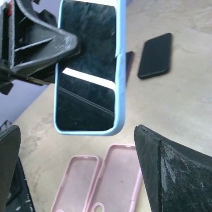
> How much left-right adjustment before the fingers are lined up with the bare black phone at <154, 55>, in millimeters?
180 mm to the right
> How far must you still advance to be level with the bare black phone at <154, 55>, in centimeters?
30.0 cm
